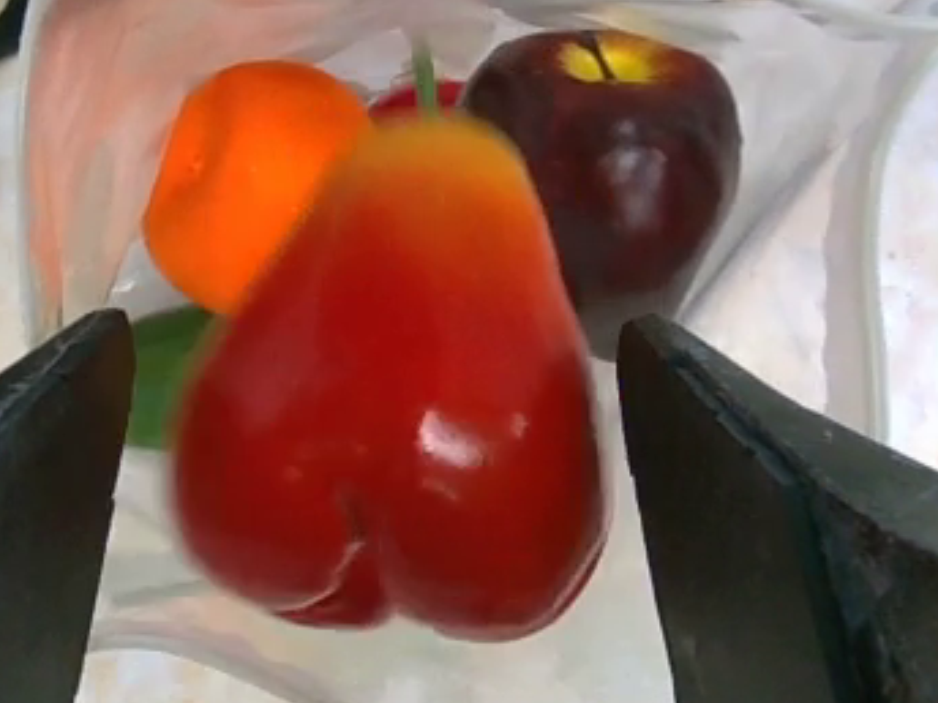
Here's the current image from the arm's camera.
### Report the depth value at the dark red apple @ (620, 121). (Unit: cm) Leave out the unit.
24.0

### how far left-right is the dark red apple @ (620, 121) relative to the hand
(Unit: cm) Leave out the unit. Positive means right.
5.4

